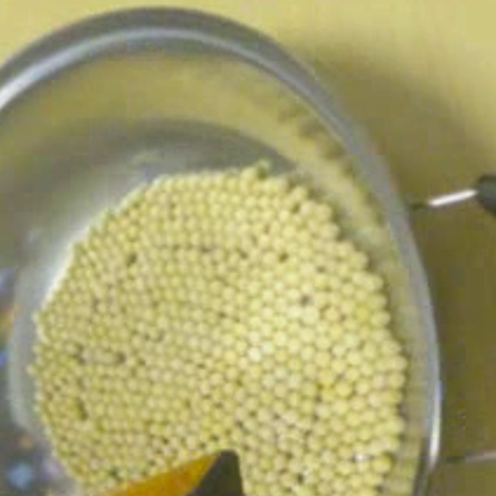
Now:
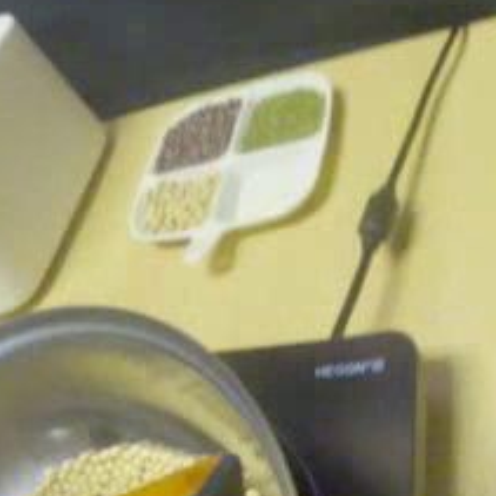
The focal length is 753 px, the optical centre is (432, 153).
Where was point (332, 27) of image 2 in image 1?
out of view
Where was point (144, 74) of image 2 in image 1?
out of view
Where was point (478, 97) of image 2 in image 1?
out of view
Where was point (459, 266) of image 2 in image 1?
out of view
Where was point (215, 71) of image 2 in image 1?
out of view
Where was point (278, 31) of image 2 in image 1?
out of view
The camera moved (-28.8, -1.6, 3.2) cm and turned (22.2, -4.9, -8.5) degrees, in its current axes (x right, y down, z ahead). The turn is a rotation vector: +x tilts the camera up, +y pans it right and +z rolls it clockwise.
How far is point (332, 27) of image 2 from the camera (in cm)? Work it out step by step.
In image 1: out of view, so can't triangulate
Depth by eye ≈ 59.9 cm
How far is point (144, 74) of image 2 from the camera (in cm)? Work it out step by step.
In image 1: out of view, so can't triangulate
Depth by eye ≈ 64.1 cm
